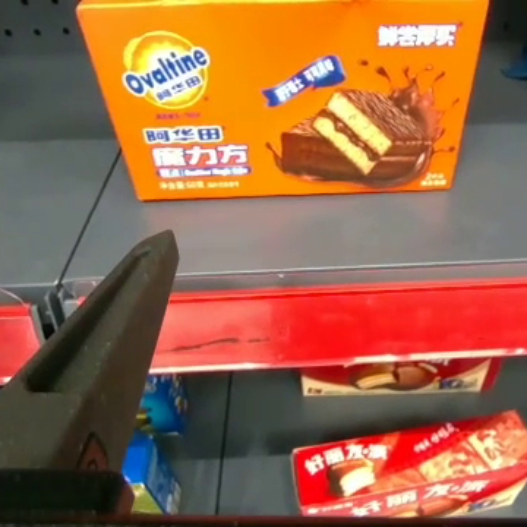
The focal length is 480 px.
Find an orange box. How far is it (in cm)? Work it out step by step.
Position in the image: (278, 97)
Edges: (106, 100), (467, 100)
Size in pixels = 467 - 106 = 361 px
True size ≈ 17.0 cm
Distance = focal length · true size / size in pixels = 480 · 17.0 / 361 = 22.6 cm
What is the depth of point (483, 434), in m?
0.477
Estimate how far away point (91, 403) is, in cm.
7.5
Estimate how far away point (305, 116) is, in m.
0.231
